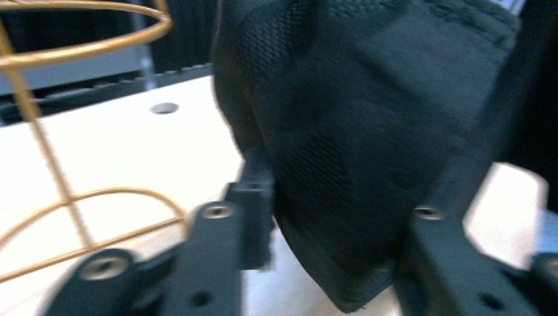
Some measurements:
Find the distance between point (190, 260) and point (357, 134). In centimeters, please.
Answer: 4.9 centimeters.
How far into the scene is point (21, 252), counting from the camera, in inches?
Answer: 9.4 inches.
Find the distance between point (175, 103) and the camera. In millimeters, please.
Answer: 506 millimeters.
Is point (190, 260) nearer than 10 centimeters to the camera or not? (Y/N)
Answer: Y.
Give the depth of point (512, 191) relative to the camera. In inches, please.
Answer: 13.9 inches.
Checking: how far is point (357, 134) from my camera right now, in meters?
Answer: 0.073 meters.
